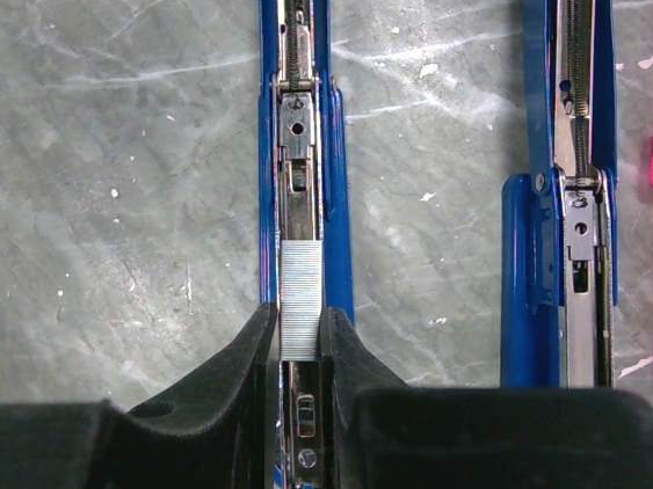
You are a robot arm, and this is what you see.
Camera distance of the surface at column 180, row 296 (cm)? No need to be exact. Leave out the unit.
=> 19
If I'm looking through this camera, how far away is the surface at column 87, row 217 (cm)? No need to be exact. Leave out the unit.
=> 20
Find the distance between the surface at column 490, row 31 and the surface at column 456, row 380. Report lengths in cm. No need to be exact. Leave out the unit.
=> 13
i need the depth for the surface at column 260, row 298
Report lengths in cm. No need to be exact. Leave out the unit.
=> 18
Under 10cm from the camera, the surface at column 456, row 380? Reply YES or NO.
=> NO.
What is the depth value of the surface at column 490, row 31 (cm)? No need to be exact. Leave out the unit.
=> 19
